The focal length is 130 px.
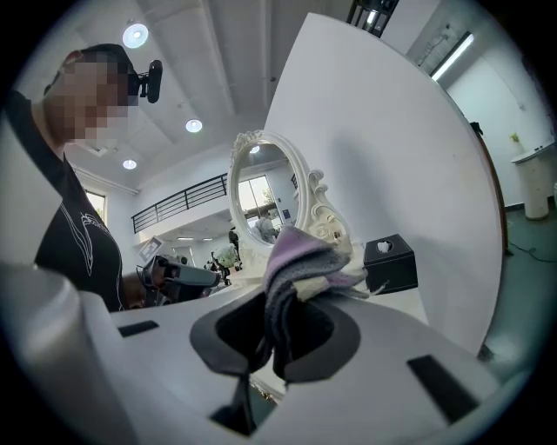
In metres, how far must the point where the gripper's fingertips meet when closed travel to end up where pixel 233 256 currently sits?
0.845

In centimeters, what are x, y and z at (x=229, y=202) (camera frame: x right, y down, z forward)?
(-30.8, -12.1, 80.8)

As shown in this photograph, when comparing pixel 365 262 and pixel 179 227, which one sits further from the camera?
pixel 179 227

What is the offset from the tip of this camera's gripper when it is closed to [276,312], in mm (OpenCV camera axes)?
(6, 8, -29)

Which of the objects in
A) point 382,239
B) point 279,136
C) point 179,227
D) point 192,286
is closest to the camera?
point 192,286

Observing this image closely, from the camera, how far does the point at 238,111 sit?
12.659 feet

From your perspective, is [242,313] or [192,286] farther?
[192,286]

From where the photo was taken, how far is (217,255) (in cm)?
81.4

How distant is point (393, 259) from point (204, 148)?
5919 millimetres

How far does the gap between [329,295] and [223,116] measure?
17.954ft

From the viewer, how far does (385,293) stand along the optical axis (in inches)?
9.81

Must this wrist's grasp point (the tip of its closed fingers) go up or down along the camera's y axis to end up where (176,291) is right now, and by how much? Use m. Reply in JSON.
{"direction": "down", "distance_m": 0.089}

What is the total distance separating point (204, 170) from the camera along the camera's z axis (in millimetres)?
4308

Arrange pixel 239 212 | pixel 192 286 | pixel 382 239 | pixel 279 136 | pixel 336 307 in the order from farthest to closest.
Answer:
pixel 239 212
pixel 279 136
pixel 382 239
pixel 192 286
pixel 336 307

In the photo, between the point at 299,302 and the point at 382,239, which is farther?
the point at 382,239

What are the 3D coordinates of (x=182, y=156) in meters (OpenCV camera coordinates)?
(-3.723, -2.511, 4.186)

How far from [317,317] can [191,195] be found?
527.2cm

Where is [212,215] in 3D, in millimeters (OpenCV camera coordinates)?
(-2213, -168, 4230)

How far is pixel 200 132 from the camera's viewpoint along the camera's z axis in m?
3.755

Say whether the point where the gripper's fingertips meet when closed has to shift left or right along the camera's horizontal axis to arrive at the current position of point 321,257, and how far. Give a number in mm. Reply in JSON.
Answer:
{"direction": "right", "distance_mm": 38}

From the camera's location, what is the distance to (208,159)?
14.340 feet

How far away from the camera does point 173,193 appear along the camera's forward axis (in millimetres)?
4109

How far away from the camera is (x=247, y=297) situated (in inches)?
3.04

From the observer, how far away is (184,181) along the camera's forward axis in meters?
4.191

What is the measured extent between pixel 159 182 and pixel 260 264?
595.6 centimetres

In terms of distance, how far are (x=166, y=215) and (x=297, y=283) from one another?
18.747ft

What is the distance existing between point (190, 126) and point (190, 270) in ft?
16.434
